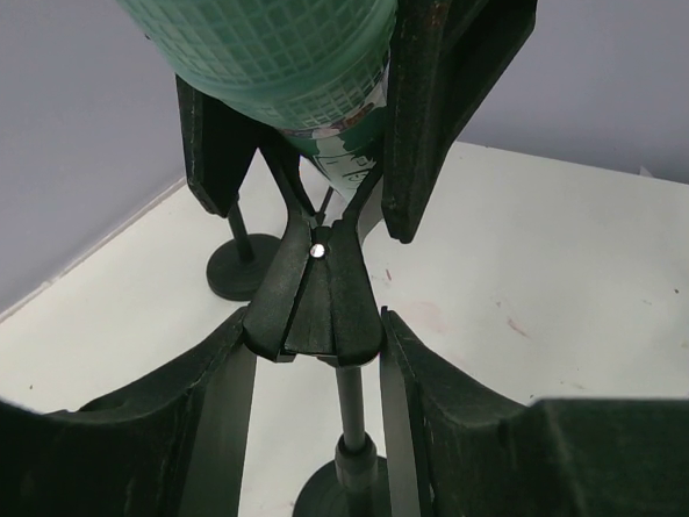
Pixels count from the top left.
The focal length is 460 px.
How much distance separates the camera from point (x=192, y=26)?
Around 62 millimeters.
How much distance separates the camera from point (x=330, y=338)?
Around 125 millimeters.
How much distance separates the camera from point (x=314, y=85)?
Around 79 millimeters.
